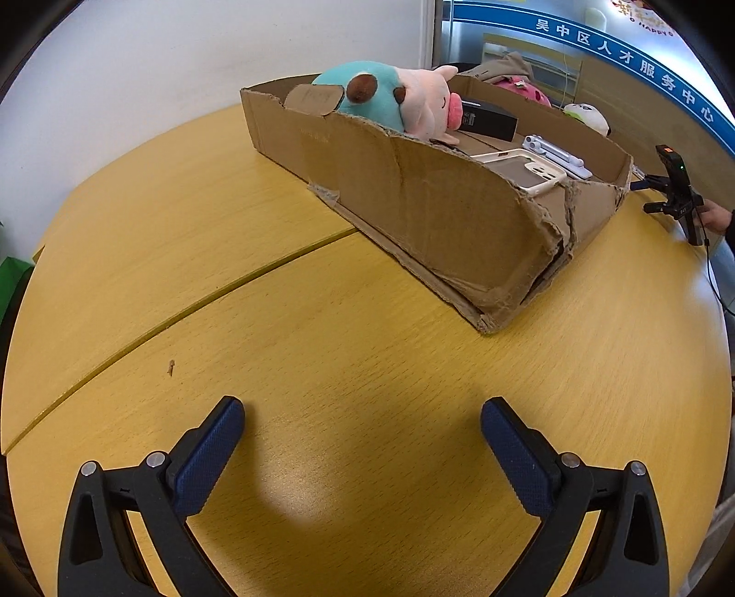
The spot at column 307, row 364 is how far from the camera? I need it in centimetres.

It's roughly 13.6 cm from the lens.

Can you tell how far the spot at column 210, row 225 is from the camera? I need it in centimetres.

20.8 cm from the camera.

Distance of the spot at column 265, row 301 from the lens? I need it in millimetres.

It's roughly 159 mm from the lens.

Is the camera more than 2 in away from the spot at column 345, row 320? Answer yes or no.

Yes

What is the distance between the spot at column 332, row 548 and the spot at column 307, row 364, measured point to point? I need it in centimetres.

It comes to 8.8 cm.

